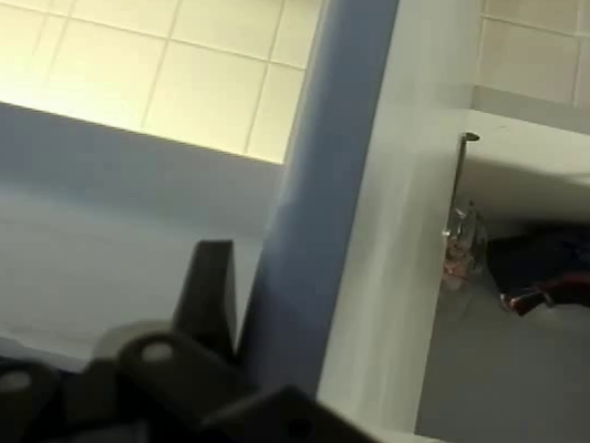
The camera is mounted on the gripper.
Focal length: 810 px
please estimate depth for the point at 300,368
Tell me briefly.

Depth: 5.7in.

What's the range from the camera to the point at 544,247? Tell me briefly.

Maybe 28.2in.

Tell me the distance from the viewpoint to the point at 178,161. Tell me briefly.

Estimated at 13.0in.

